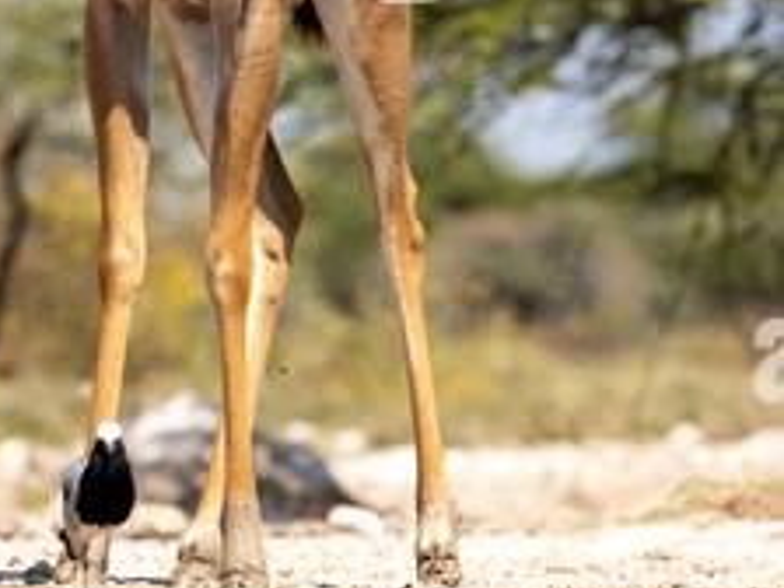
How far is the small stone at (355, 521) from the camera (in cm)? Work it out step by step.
Edge pixels: (326, 515), (385, 526)
Actual size: about 19.5 cm
Size in the image = sqrt((385 - 326)^2 + (526 - 515)^2) = 60 px
Focal length: about 3730 px
Distance from the camera = focal length * actual size / size in the image = 3730 * 19.5 / 60 = 1212.2 cm
